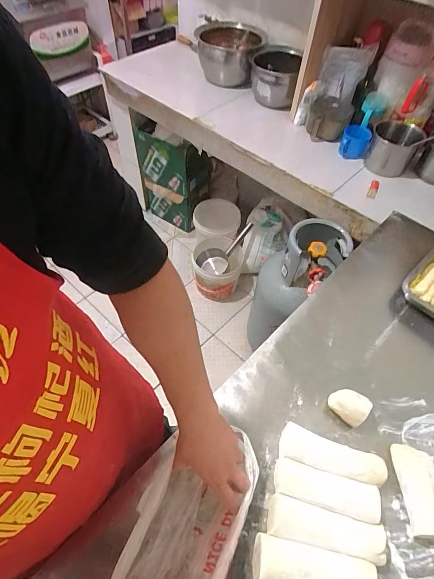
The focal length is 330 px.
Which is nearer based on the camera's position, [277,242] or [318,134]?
[318,134]

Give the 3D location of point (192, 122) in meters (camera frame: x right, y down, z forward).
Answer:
(-0.091, -0.612, 1.241)

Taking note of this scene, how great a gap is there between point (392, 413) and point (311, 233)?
2.121ft

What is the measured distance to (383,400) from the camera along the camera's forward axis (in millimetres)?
635

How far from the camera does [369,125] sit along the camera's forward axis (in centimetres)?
130.4

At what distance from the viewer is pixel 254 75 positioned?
128.7 centimetres

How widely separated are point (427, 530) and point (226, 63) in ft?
4.911

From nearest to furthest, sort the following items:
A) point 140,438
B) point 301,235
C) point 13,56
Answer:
point 13,56 → point 140,438 → point 301,235

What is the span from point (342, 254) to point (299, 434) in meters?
0.655

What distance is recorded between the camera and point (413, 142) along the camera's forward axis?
1.121 metres

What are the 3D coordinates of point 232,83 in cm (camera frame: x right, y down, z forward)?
(6.1, -83.3, 137.7)

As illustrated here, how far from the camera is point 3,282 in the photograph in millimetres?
228

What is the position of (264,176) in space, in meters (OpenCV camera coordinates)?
(0.172, -0.407, 1.218)

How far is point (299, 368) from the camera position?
66.2 centimetres

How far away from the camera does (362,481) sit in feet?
1.685

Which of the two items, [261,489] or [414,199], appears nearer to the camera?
[261,489]

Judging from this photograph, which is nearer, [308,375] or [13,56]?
[13,56]

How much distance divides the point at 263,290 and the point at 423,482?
0.782 m

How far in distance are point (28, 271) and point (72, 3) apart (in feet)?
7.841

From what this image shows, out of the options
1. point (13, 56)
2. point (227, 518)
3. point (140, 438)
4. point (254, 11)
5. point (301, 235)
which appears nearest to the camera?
point (13, 56)

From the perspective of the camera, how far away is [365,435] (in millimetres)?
594

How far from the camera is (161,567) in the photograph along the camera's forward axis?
44.7cm

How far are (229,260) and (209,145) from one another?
56.4 cm
